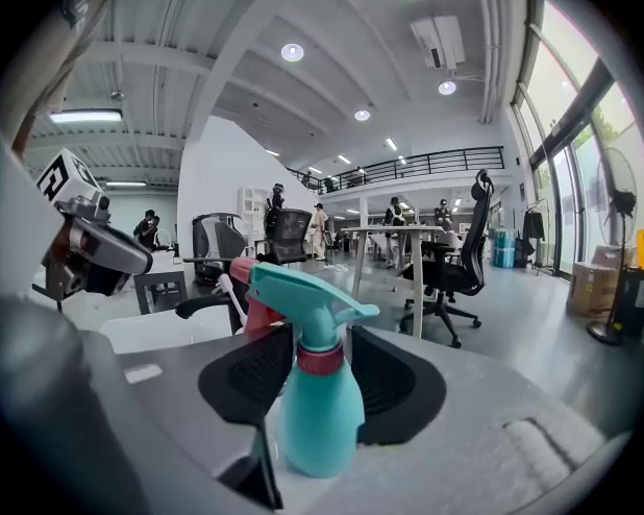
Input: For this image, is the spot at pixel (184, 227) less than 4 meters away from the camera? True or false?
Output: true
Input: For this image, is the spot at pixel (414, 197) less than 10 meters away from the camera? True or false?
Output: true
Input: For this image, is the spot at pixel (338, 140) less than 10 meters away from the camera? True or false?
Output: true
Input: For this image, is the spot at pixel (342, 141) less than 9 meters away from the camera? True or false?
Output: true
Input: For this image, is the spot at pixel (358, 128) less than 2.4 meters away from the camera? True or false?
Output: false
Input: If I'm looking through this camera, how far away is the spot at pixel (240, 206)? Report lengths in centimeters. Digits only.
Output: 322.4
